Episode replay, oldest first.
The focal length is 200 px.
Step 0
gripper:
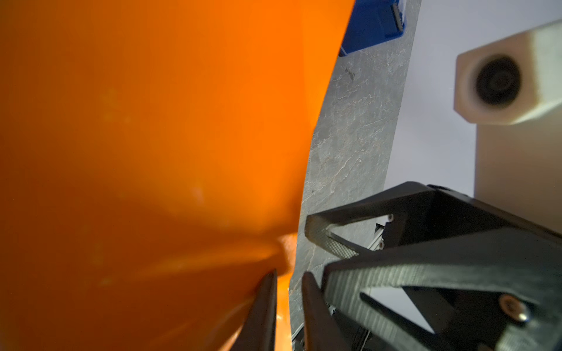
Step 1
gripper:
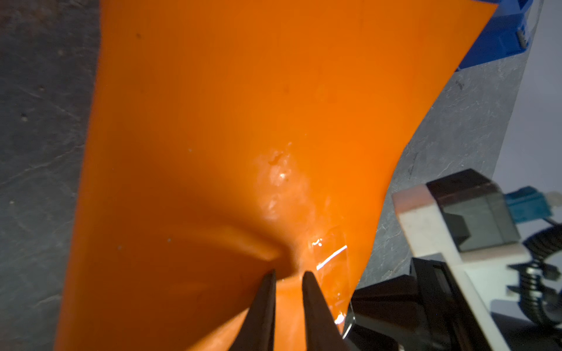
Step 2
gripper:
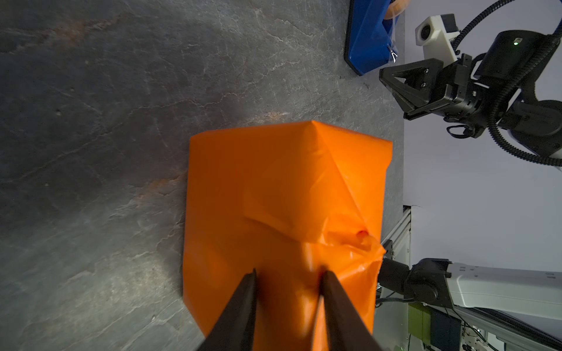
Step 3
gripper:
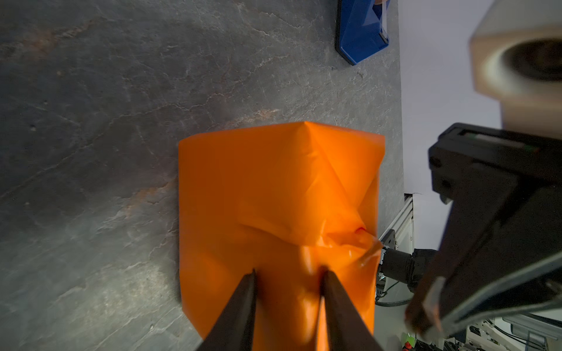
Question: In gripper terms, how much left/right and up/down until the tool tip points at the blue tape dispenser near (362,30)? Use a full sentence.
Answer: In the plane normal to the approach direction, the tool must move to align with the blue tape dispenser near (362,30) by 121 mm right and 134 mm up.

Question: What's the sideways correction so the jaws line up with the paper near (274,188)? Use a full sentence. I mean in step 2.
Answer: The arm's lateral step to align the jaws with the paper near (274,188) is 4 mm left.

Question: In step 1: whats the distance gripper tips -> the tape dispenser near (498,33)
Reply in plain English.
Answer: Straight-line range from the fingertips to the tape dispenser near (498,33): 299 mm.

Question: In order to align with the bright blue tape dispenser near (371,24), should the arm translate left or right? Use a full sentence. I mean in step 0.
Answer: To bring the tool in line with the bright blue tape dispenser near (371,24), nudge it right.

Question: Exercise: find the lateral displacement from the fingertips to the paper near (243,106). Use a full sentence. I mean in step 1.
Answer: The sideways correction needed to align the end effector with the paper near (243,106) is 12 mm left.

